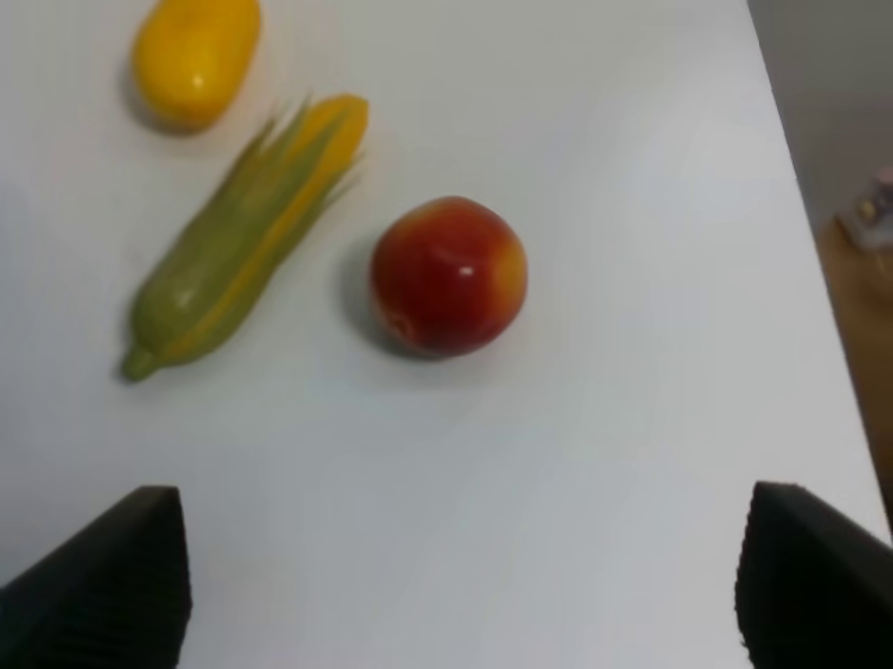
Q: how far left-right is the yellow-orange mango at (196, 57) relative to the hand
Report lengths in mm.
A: Left 127 millimetres
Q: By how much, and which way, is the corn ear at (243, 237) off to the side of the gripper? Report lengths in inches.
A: Left 3.8 inches
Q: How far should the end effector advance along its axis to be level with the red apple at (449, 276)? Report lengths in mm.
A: 271 millimetres
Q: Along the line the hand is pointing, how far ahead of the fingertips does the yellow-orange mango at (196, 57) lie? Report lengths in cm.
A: 38.6 centimetres
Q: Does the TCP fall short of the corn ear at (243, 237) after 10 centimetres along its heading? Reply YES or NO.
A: YES
